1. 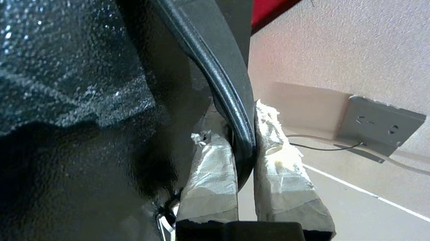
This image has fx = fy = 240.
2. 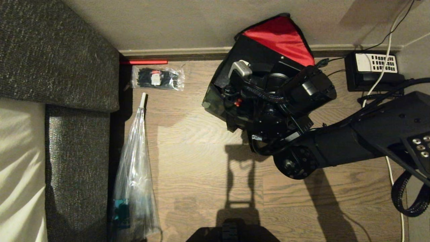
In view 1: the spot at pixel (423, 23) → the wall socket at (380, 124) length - 18 cm
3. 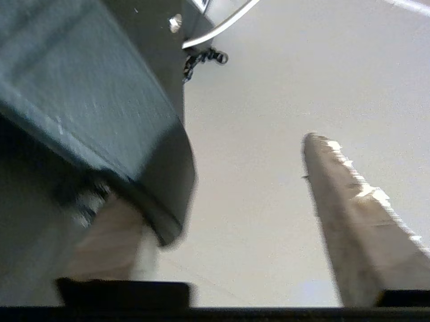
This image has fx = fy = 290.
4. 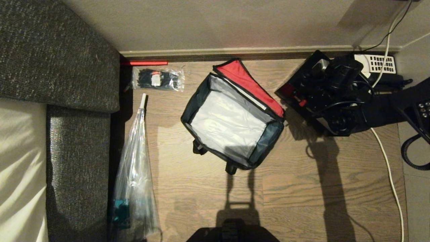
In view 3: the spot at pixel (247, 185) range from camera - 49 cm
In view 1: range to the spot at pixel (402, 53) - 25 cm
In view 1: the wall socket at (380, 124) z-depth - 35 cm
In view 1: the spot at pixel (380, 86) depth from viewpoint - 30 cm
